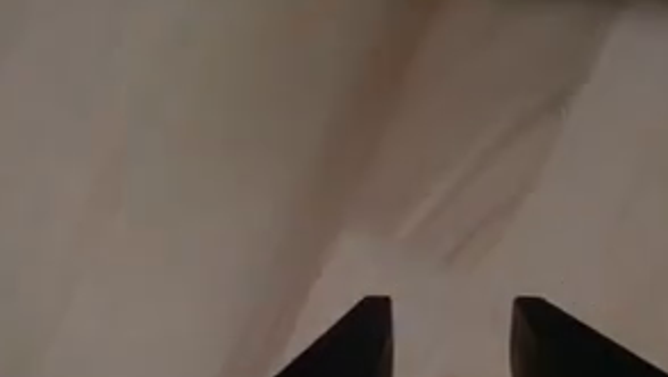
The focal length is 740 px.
### How far is the spot at pixel [305, 130] to the spot at pixel [316, 32] (centimetres)? Reply in plain English.
About 2.6cm, straight-line.

### What's the range from the camera to the spot at pixel [630, 48] (centimetres)? Reply in plain English.
It's 20.3cm away.

### How much distance separates the camera from the spot at pixel [412, 121] (centimetres)? Reply in plain English.
Around 20.1cm.

### Compute the norm of the vector from the spot at pixel [103, 44] to the spot at pixel [610, 17]. [centimetres] Reply in plain English.
I get 13.5cm.

### What's the depth of the spot at pixel [305, 130] in this frame (centimetres)? Reply in plain English.
Close to 19.9cm.

### What's the depth of the spot at pixel [414, 221] in this frame (centimetres)? Reply in plain English.
20.9cm from the camera.

### I want to know how far the spot at pixel [610, 17] is from the camera. [centimetres] Reply in plain English.
Around 20.0cm.

